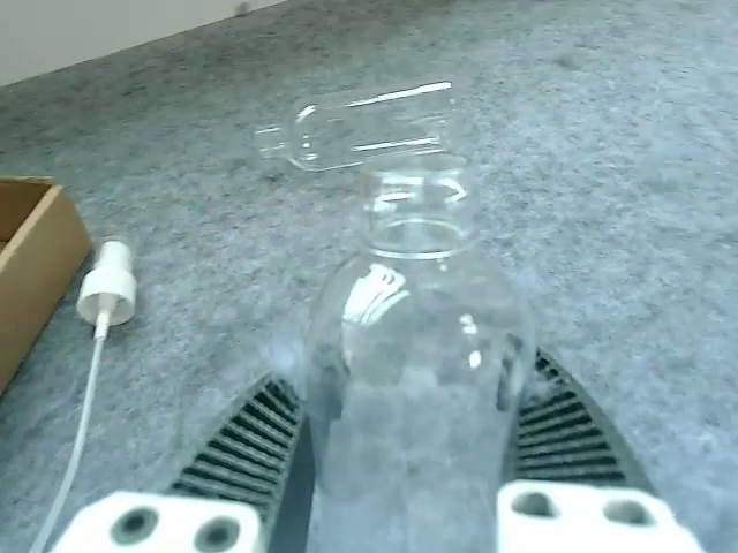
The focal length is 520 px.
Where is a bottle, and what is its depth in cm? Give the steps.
Pixel: (339, 129)
Opposite edges: (257, 143), (451, 111)
Span in pixels = √((451 - 257)² + (143 - 111)²) = 197 px
Actual span ≈ 13.0 cm
Distance from the camera = focal length · actual span / span in pixels = 520 · 13.0 / 197 = 34.3 cm
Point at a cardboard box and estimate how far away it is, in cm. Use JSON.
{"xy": [44, 241], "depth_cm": 23.3}
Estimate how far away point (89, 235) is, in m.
0.283
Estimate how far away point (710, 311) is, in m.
0.238
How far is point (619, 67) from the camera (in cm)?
37.9
